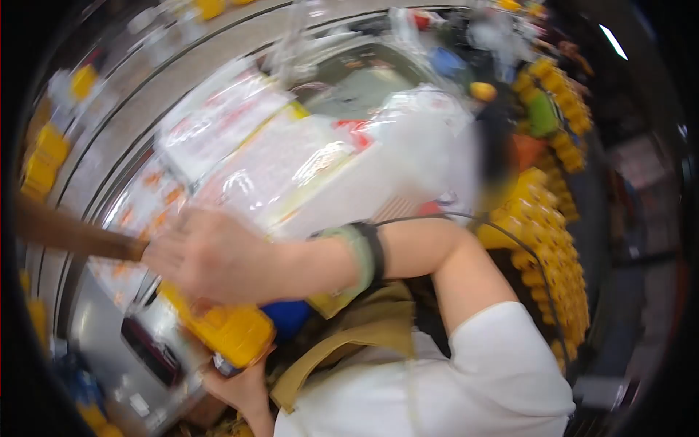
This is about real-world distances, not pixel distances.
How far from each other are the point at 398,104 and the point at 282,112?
0.279m

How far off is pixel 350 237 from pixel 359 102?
0.482 m

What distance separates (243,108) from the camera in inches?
15.21

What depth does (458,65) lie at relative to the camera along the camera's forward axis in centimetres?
56.5

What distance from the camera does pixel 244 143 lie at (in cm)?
37.1

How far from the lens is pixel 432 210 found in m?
0.441

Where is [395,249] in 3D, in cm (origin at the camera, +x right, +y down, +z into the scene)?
(3.9, 3.8, 22.3)

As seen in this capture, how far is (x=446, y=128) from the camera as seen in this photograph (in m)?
0.490

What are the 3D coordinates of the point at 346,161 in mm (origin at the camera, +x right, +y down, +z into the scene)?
(-20, -92, 410)

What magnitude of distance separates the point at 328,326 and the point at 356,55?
2.263 ft

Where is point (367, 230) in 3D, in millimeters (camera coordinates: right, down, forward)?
(11, 20, 228)

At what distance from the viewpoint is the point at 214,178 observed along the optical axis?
0.339 meters

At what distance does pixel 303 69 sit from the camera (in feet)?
1.324

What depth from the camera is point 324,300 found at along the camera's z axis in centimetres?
34.9

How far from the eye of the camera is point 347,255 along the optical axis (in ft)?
0.679
